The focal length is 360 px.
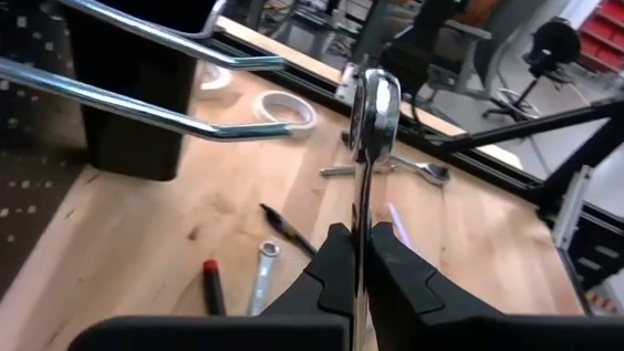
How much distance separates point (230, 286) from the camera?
1.102 ft

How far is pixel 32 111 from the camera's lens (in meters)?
0.237

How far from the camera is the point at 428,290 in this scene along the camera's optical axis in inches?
2.55

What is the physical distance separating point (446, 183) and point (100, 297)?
0.512 meters

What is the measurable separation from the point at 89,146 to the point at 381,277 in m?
0.278

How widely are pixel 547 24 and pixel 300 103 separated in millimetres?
3297

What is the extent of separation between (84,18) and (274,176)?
288 millimetres

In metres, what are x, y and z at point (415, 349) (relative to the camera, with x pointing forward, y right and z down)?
(0.059, 0.018, 0.030)

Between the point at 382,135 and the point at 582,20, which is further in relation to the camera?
the point at 582,20

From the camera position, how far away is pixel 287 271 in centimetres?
36.8

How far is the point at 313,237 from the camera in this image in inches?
16.36

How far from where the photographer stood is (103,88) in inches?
9.41

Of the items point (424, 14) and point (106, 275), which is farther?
point (424, 14)

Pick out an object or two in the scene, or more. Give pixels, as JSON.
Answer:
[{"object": "silver wrench", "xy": [373, 101]}]

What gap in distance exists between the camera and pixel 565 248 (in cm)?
59.2

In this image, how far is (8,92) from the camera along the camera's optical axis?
20.7 cm

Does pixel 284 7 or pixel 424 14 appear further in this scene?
pixel 284 7

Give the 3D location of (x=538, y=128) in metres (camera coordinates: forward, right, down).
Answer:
(0.599, 0.392, -0.081)
